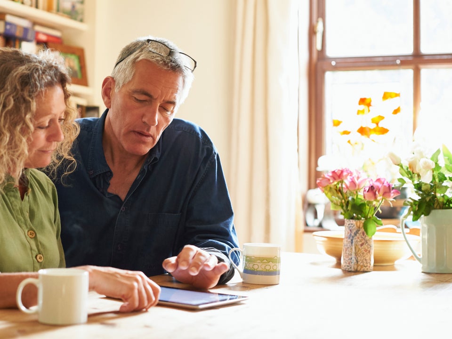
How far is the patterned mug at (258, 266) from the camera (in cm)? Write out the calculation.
Edge pixels: (229, 260), (281, 260)
True size ≈ 12.7 cm
Size in the image = 281 − 229 = 52 px
Focal length ≈ 620 px
Depth = focal length × true size ÷ size in the image = 620 × 12.7 ÷ 52 = 151.4 cm
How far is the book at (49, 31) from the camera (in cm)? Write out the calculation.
Edge pixels: (33, 27), (62, 34)
True size ≈ 18.1 cm
Size in the image = √((62 − 33)² + (34 − 27)²) = 30 px
Depth = focal length × true size ÷ size in the image = 620 × 18.1 ÷ 30 = 374.1 cm
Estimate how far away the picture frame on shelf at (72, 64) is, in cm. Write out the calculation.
Edge pixels: (57, 43), (86, 86)
True size ≈ 33.1 cm
Size in the image = √((86 − 57)² + (86 − 43)²) = 52 px
Depth = focal length × true size ÷ size in the image = 620 × 33.1 ÷ 52 = 394.7 cm
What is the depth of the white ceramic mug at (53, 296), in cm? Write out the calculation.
Edge pixels: (15, 296), (88, 296)
True size ≈ 11.7 cm
Size in the image = 88 − 15 = 73 px
Depth = focal length × true size ÷ size in the image = 620 × 11.7 ÷ 73 = 99.4 cm
